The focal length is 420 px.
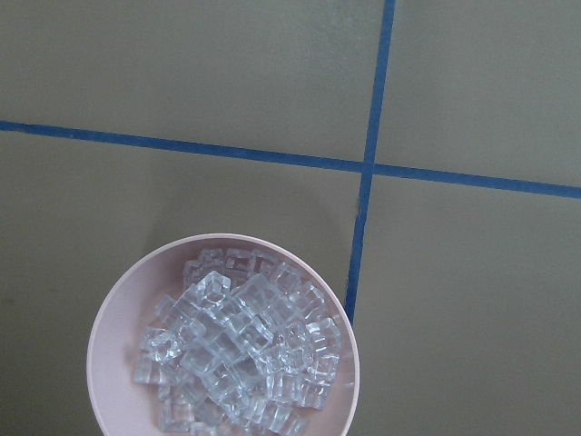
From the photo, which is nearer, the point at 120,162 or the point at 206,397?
the point at 206,397

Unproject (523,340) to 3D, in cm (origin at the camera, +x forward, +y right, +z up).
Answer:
(38.7, 21.4, -11.4)

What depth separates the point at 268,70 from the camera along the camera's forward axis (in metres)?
0.400

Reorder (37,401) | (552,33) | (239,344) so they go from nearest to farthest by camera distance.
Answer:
(239,344), (552,33), (37,401)

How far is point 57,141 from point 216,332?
25.0cm

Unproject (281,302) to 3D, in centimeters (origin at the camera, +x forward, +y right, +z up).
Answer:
(34.3, -0.8, -7.0)

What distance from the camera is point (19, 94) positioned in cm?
41.7

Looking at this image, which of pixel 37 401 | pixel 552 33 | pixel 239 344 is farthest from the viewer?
pixel 37 401

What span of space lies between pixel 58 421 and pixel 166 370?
0.160 metres

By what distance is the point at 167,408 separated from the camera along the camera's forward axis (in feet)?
1.185

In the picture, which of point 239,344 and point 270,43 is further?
point 270,43

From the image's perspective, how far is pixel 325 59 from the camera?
15.61 inches

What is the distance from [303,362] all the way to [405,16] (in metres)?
0.325

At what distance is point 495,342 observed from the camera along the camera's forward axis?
38.9 centimetres

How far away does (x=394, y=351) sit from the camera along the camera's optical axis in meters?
0.395

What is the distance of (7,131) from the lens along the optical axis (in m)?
0.418

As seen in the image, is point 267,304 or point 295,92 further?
point 295,92

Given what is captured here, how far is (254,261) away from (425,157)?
18.5 centimetres

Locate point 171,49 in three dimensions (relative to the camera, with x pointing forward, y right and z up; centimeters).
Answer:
(40.7, -11.7, 16.2)

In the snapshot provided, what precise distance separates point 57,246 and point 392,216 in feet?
1.077

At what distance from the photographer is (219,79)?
0.404 metres

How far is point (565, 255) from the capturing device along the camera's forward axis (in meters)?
0.384

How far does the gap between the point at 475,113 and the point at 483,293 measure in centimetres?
16.8
